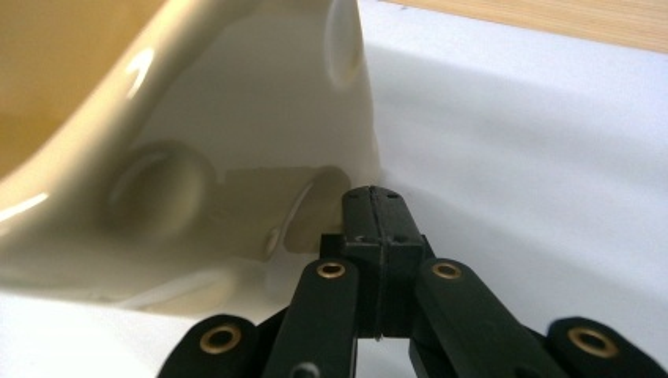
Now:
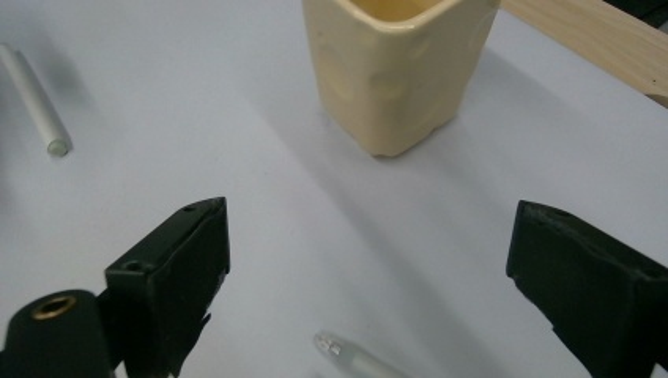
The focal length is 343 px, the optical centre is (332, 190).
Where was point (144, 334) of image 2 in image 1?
on the gripper
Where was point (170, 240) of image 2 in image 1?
on the gripper
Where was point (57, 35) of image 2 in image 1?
out of view
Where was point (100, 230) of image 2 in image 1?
out of view
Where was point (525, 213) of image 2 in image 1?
on the gripper
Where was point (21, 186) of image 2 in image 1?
out of view
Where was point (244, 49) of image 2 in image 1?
out of view
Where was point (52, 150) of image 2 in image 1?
out of view
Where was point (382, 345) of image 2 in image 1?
out of view
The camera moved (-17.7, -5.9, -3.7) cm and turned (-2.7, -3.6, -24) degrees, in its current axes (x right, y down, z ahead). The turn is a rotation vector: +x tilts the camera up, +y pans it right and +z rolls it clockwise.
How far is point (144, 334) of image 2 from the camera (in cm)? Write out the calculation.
Same point in image 1: it moves with the camera, so can't triangulate
Estimated depth ≈ 6.3 cm
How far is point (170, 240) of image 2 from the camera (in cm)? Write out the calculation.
Same point in image 1: it moves with the camera, so can't triangulate
Estimated depth ≈ 7.1 cm
